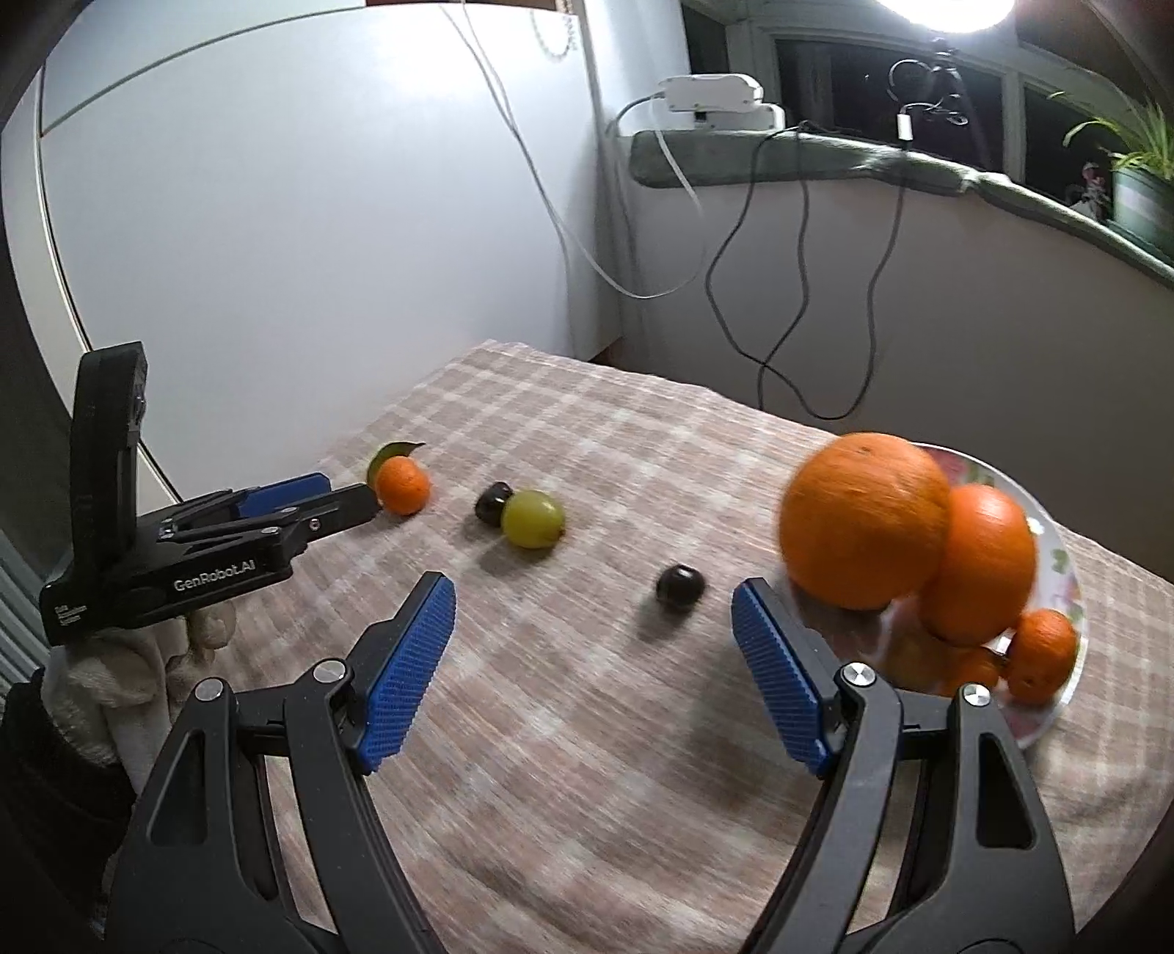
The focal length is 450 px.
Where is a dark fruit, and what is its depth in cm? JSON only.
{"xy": [493, 501], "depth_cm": 25.4}
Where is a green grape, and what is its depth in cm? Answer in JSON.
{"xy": [533, 519], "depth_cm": 23.2}
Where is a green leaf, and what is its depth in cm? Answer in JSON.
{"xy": [388, 454], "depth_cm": 28.3}
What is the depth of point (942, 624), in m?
0.134
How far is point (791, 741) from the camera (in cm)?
6.9
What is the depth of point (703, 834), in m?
0.121
